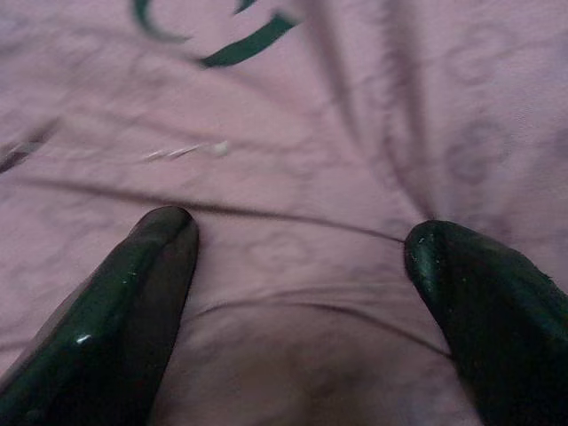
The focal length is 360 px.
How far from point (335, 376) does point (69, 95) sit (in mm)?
113

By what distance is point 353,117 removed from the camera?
106 mm

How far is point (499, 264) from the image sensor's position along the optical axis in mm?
70

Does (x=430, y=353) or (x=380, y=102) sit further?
(x=380, y=102)

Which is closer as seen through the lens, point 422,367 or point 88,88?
point 422,367

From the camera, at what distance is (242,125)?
10.8 centimetres

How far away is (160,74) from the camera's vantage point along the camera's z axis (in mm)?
113

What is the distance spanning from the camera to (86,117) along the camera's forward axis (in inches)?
4.34

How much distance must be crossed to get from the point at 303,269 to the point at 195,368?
0.035m

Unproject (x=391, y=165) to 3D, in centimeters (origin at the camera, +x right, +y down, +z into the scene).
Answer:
(3.0, -1.3, 10.3)

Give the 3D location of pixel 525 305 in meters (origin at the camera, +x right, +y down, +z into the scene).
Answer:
(0.041, 0.016, 0.062)

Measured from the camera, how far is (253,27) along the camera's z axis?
115mm

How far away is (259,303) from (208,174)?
41 mm

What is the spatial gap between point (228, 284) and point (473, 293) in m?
0.058

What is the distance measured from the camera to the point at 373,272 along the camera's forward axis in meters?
0.094

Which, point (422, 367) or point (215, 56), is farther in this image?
point (215, 56)

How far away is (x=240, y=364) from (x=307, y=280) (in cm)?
2.6

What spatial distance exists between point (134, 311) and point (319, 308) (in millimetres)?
45

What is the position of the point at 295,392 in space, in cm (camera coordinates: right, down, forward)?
(0.2, 4.2, 8.4)

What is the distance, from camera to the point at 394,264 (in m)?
0.095

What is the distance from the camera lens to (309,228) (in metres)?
0.099
